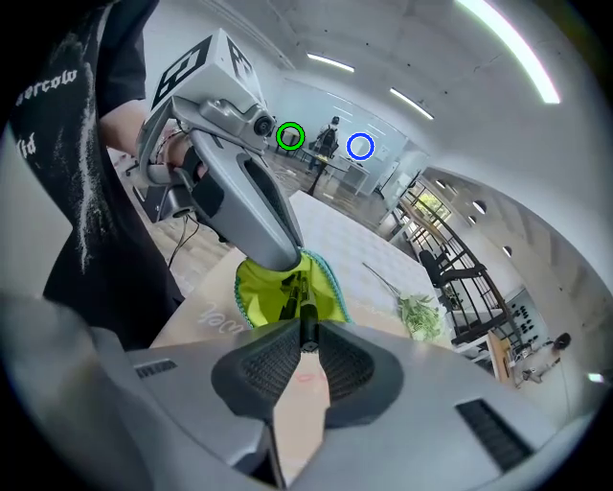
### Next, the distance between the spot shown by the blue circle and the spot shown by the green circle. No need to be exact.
219 cm

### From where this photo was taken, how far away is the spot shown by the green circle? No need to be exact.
382 cm

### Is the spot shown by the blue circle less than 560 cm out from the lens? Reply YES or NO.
YES

